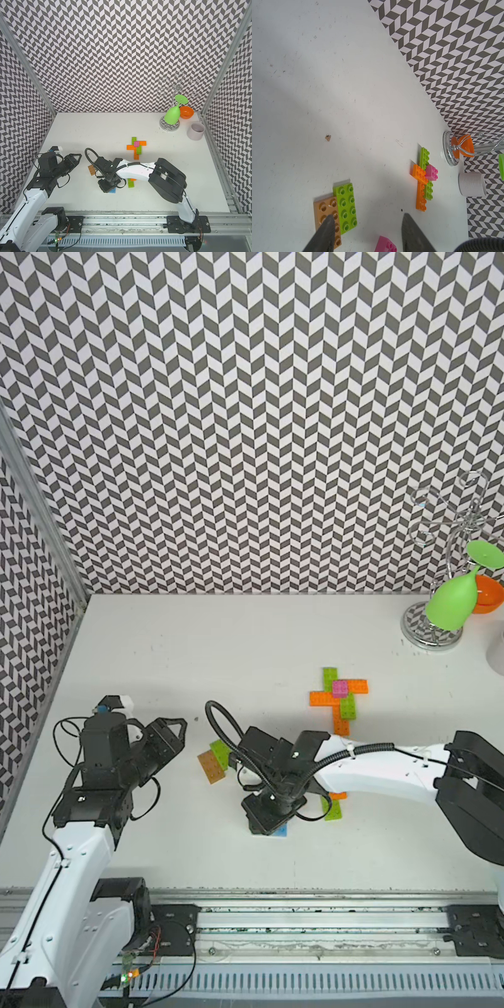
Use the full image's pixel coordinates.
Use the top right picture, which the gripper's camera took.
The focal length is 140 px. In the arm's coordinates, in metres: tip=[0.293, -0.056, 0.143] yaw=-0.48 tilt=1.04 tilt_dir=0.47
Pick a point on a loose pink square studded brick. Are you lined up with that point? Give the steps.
Loose pink square studded brick: pixel (384, 245)
Going straight down, the gripper lands at: (290, 200)
Error right in the picture ≈ 0.169 m
Error up in the picture ≈ -0.081 m
Picture right, in the arm's axes = (cos(yaw), sin(yaw)) = (cos(-0.48), sin(-0.48)) = (0.887, -0.462)
Picture up, in the arm's axes = (-sin(yaw), cos(yaw)) = (0.462, 0.887)
Move = error right * picture right + error up * picture up = 0.169 * (0.887, -0.462) + (-0.081) * (0.462, 0.887) = (0.112, -0.150) m
Target = tip + move = (0.293, -0.056) + (0.112, -0.150) = (0.405, -0.206) m
Distance to move = sqrt(0.112^2 + (-0.150)^2) = 0.187 m
Lined up (within 0.02 m)? 0.187 >= 0.02, so no
